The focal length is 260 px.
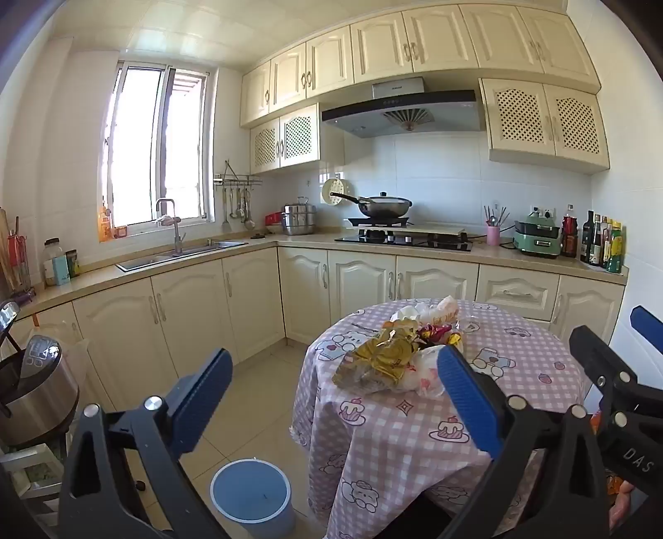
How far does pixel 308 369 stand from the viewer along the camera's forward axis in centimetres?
53.7

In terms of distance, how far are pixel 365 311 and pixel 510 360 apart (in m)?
0.397

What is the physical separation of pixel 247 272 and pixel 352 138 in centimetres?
127.4

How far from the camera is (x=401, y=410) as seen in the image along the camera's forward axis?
0.320 m

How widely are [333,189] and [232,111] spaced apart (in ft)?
3.770

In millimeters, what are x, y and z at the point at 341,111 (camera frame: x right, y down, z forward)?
(43, -953, 1249)

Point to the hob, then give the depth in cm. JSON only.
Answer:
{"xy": [407, 240], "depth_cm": 127.1}

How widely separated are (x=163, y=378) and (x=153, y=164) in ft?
4.734

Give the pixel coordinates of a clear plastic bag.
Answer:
[423, 373]

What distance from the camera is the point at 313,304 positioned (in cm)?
160.0

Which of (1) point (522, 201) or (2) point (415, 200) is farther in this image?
(2) point (415, 200)

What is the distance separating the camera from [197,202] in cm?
181.4

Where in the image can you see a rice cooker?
(33, 390)

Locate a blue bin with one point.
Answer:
[251, 496]

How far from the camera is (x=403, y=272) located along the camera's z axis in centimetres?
121.3

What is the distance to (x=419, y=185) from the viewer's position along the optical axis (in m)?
1.585

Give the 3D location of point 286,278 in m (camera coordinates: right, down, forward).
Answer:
(-0.310, 0.010, 1.675)

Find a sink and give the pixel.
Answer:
(182,253)

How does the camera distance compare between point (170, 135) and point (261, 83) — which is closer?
point (170, 135)

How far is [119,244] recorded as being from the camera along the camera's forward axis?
47.03 inches

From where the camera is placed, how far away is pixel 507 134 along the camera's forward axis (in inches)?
37.03

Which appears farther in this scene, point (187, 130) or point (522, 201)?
point (187, 130)

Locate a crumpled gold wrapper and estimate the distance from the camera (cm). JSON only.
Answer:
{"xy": [381, 361], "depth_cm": 35.2}
